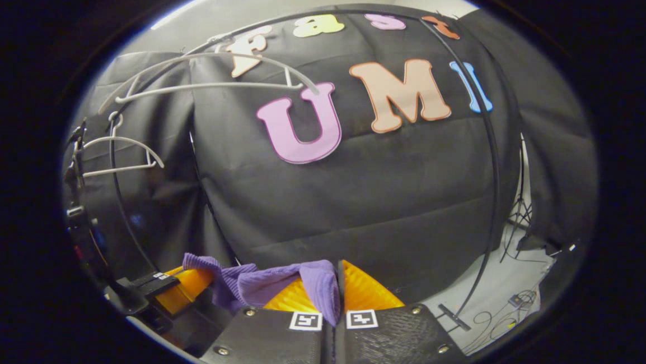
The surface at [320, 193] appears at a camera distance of 62.6cm.
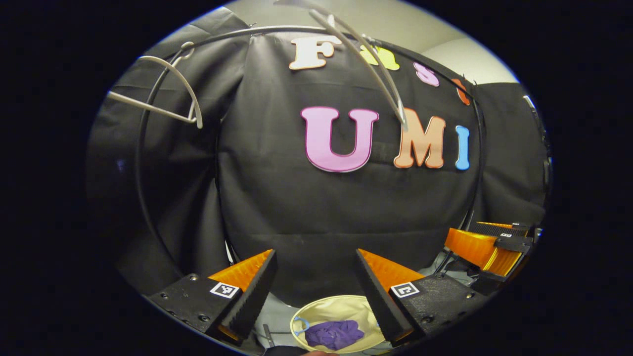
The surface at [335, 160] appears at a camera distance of 58.7cm.
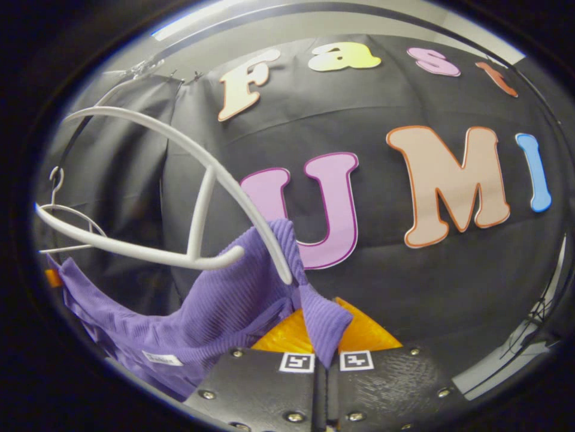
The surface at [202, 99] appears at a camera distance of 59.8cm.
